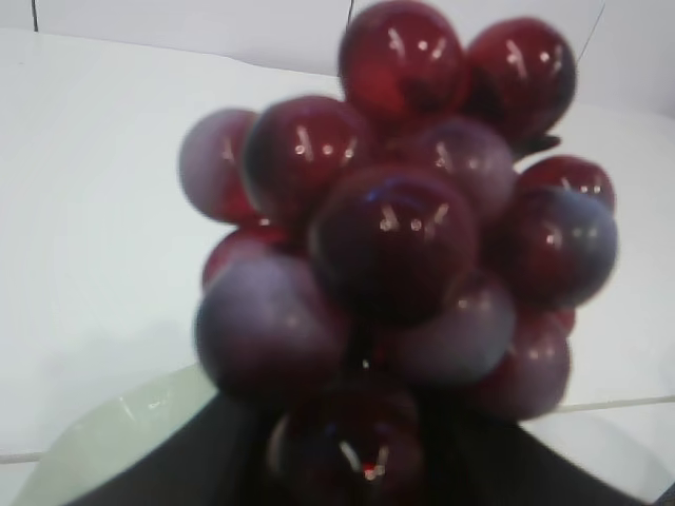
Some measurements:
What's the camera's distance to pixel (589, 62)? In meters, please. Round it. Approximately 0.84 m
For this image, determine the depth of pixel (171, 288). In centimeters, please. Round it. Approximately 34 cm
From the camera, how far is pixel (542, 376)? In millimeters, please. Approximately 86 mm
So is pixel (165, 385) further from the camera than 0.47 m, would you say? No
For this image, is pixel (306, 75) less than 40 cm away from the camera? No
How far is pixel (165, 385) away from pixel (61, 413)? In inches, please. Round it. Approximately 3 in
